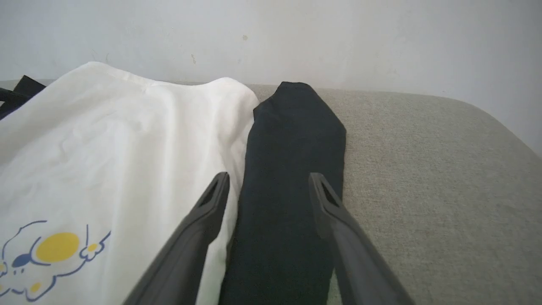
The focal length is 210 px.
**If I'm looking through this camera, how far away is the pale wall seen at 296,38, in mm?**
Around 416 mm.

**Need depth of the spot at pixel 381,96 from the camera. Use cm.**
33.4 cm or so.

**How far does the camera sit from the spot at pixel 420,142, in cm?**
The spot at pixel 420,142 sits about 23.2 cm away.

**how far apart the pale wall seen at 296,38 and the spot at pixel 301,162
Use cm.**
Close to 33.5 cm.

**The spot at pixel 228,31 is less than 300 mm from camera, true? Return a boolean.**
False

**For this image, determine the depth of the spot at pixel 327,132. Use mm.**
Somewhere near 219 mm.

